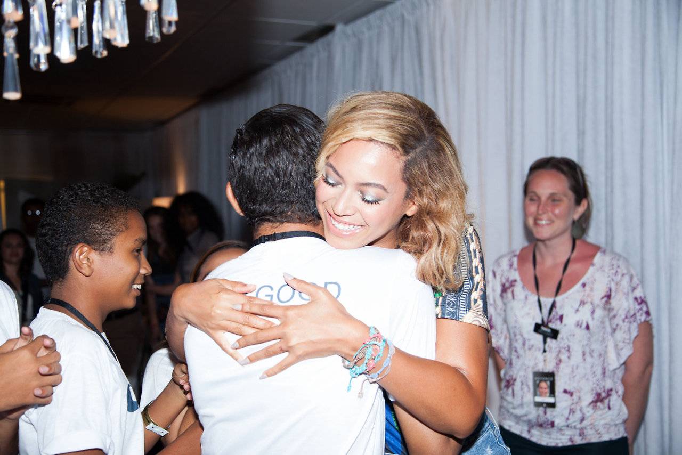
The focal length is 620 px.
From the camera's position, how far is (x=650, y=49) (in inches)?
113

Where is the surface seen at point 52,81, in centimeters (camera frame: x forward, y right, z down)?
(654, -306, -155)

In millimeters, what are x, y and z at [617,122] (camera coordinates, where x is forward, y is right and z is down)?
(3020, 1355, -513)

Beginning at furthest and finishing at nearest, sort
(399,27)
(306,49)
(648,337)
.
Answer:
(306,49) → (399,27) → (648,337)

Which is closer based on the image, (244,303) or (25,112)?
(244,303)

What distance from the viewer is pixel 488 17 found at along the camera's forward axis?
3.78 metres

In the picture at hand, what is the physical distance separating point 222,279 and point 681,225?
7.51 feet

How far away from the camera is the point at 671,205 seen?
2.85 m

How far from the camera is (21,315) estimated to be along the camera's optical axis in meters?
4.66

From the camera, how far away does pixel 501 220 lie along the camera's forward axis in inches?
148

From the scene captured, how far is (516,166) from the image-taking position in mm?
3570

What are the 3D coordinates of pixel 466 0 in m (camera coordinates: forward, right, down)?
(3.89, 0.79, -1.43)

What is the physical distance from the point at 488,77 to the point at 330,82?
6.56ft

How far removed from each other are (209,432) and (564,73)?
108 inches

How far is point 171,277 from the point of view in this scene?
542 centimetres

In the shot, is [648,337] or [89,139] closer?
[648,337]

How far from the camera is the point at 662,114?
2.89m

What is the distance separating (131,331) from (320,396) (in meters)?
4.48

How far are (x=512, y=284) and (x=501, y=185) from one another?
2.91 ft

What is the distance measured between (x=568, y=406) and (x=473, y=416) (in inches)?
63.5

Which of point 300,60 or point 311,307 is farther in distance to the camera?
point 300,60

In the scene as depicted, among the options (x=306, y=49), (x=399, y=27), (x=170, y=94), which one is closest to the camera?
(x=399, y=27)

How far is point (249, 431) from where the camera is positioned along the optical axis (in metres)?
1.29
